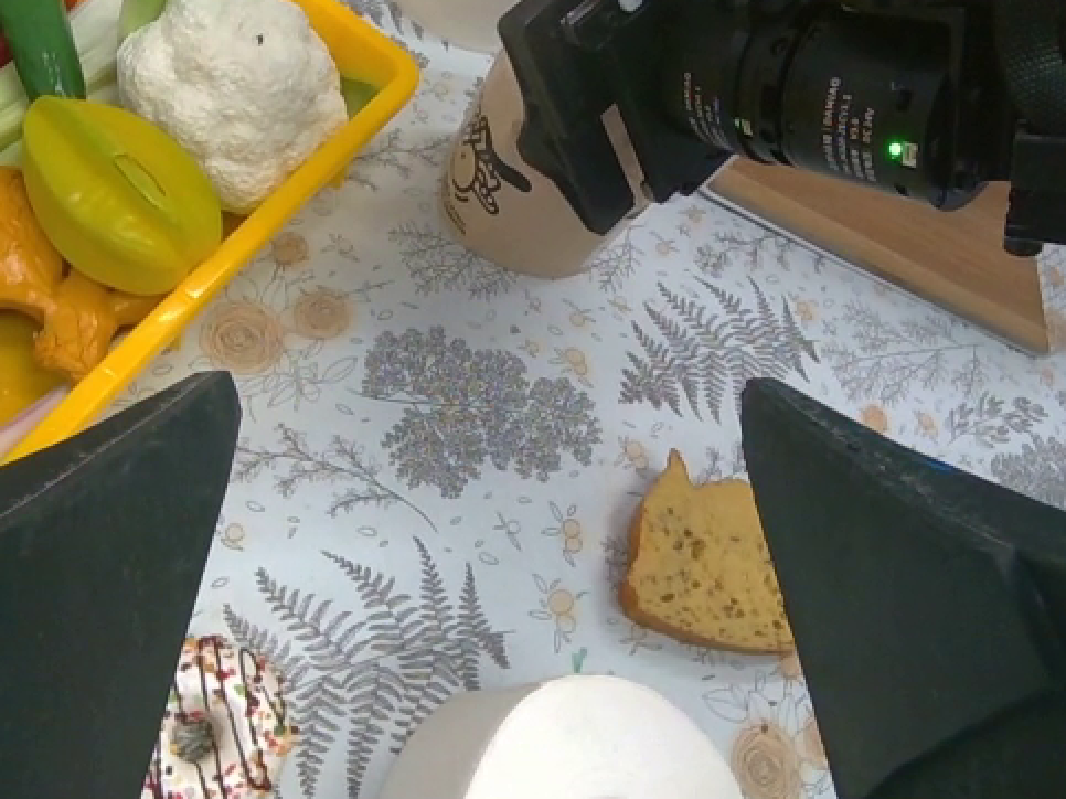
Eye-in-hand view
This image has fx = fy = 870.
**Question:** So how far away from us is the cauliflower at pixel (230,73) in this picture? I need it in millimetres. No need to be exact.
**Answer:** 377

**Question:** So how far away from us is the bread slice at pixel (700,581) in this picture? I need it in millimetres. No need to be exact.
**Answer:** 419

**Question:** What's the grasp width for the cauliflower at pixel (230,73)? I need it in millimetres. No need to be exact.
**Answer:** 88

